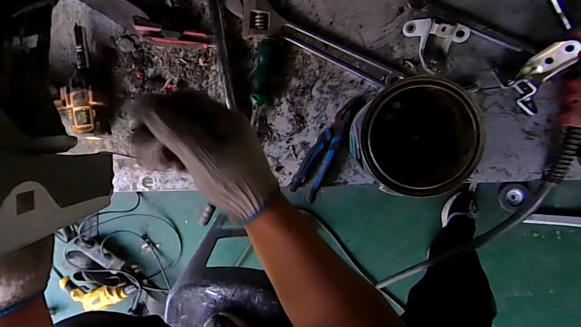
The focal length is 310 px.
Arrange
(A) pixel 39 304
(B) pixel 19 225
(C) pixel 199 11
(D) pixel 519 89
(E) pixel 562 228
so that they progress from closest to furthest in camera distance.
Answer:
(B) pixel 19 225, (A) pixel 39 304, (D) pixel 519 89, (C) pixel 199 11, (E) pixel 562 228

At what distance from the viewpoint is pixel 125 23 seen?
576mm

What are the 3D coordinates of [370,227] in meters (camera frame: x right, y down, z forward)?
(0.276, 0.221, 1.063)

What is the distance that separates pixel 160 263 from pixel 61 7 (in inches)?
34.43

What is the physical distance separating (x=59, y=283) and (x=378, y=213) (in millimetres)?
1177

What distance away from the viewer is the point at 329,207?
1093 mm

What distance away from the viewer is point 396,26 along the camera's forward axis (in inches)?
21.53

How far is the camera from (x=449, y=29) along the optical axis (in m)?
0.502

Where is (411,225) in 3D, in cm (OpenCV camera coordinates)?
(41.4, 21.2, 105.6)

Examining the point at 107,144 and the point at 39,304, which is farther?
the point at 107,144

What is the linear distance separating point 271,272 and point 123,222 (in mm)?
1026

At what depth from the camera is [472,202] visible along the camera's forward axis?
1.054m

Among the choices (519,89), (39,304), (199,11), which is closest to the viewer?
(39,304)

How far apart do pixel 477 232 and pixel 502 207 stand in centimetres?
13.2

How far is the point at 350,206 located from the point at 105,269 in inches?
35.79

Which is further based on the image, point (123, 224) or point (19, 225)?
point (123, 224)

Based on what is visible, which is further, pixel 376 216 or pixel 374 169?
pixel 376 216

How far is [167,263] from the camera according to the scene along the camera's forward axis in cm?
115.0

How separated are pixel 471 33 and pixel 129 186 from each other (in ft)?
2.265

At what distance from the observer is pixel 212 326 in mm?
643

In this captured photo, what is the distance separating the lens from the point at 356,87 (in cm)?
56.1

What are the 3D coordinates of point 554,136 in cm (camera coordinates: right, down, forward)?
(45.9, -4.7, 53.8)

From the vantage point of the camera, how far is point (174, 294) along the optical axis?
66.7cm
